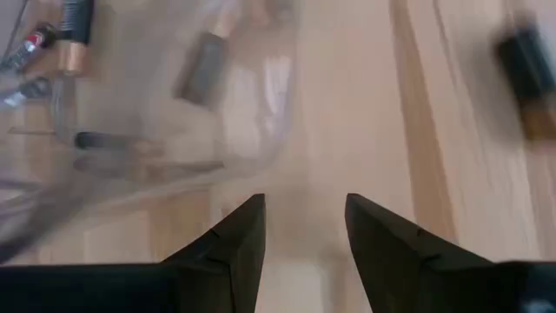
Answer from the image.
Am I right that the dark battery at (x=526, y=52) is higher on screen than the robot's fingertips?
Yes.
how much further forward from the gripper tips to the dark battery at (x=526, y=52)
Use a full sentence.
The axial distance from the jaws to the dark battery at (x=526, y=52) is 0.024 m.
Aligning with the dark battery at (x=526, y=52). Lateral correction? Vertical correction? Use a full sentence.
The lateral and vertical move bringing the gripper in line with the dark battery at (x=526, y=52) is 0.086 m to the right and 0.055 m up.
